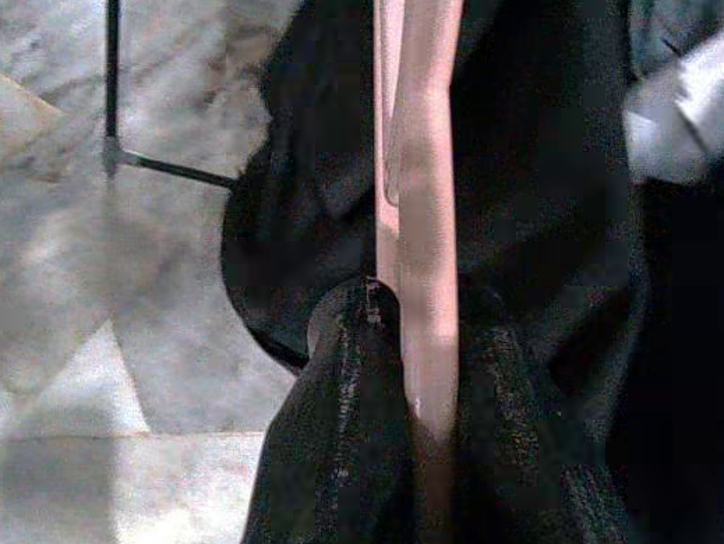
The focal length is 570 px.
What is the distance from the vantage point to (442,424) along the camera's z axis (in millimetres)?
65

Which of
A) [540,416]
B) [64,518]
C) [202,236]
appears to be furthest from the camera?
[202,236]

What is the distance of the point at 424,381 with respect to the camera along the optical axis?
2.60 inches

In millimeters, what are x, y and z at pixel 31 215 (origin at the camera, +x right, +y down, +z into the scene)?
(-484, -83, 827)

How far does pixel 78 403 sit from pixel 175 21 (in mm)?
761

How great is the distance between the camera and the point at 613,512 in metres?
0.06

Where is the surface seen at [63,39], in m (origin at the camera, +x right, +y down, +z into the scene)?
(-0.536, -0.417, 1.005)

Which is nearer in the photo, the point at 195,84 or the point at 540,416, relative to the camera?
the point at 540,416

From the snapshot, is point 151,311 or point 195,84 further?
point 195,84

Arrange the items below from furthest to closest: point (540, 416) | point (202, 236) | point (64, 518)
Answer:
point (202, 236)
point (64, 518)
point (540, 416)

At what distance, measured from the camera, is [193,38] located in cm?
108.6

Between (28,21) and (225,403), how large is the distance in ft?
2.60

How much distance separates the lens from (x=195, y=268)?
843 millimetres

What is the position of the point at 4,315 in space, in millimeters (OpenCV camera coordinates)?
(-470, 58, 746)

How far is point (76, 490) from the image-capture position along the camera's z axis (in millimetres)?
663

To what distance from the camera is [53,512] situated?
2.121 ft

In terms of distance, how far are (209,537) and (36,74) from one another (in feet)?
2.62

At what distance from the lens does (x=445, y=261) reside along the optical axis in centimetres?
6.9

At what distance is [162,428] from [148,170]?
0.41 metres

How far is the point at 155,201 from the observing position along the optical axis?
2.897 ft

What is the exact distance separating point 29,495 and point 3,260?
1.070 ft

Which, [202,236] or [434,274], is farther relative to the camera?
[202,236]
